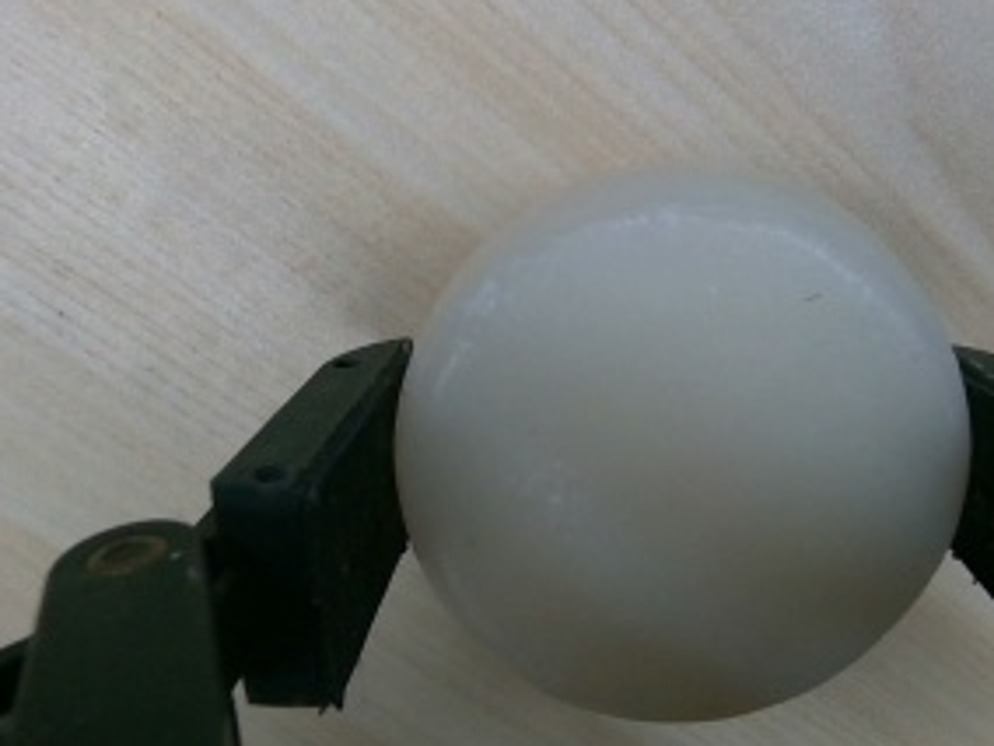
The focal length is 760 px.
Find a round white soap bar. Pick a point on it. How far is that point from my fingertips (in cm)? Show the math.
Where the fingertips would meet: at (660, 387), depth ~ 11.2 cm
Round white soap bar: at (680, 425), depth ~ 7.7 cm
Forward = object depth - fingertip depth = 7.7 - 11.2 = -3.5 cm
Right of the fingertips ~ -0.1 cm
Down from the fingertips ~ 0.2 cm
Total distance = sqrt(forward**2 + right**2 + down**2) = sqrt((-3.5)**2 + (-0.1)**2 + 0.2**2) = 3.5 cm
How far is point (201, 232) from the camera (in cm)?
11.6
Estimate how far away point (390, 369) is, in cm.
8.8
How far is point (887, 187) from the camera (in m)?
0.121
